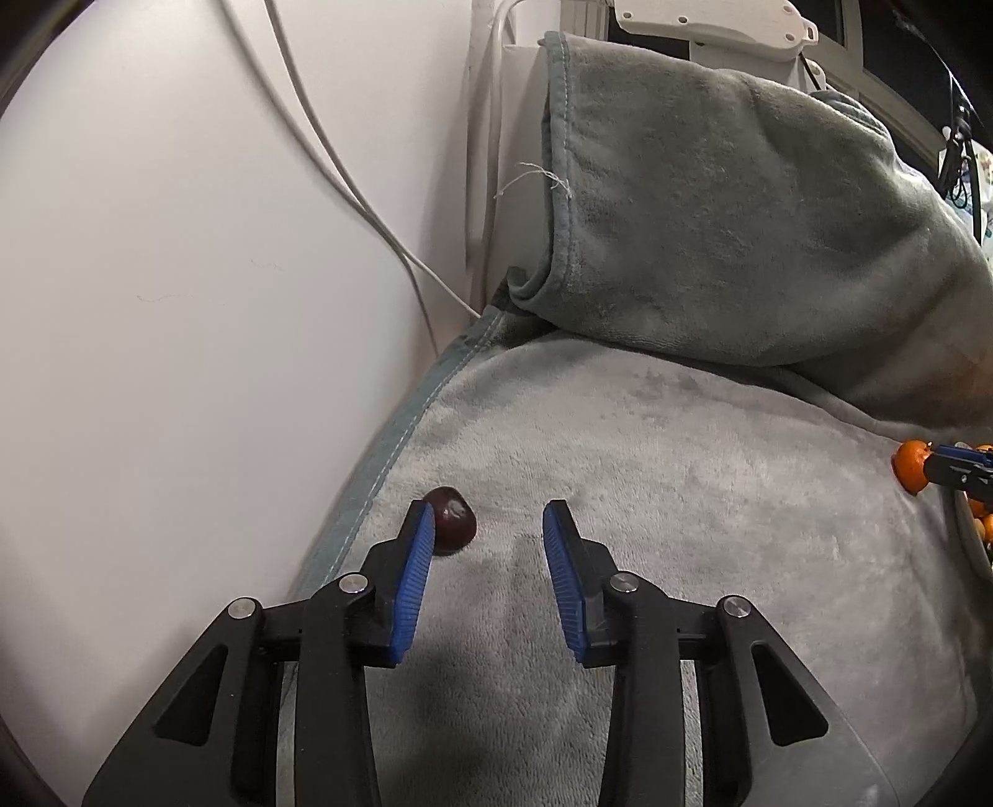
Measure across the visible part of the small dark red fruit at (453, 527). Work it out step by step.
Physical span ≈ 2.4 cm
Endpoints: (444, 486), (459, 550)
Span in the image = sqrt((459 - 444)^2 + (550 - 486)^2) = 66 px
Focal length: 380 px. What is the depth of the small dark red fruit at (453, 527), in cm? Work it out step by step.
Distance from the camera = focal length * physical span / span in the image = 380 * 2.4 / 66 = 13.8 cm
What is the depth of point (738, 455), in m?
0.17
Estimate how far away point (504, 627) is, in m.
0.11
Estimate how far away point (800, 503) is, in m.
0.15
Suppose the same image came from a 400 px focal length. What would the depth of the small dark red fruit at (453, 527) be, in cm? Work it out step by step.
Distance from the camera = focal length * physical span / span in the image = 400 * 2.4 / 66 = 14.5 cm
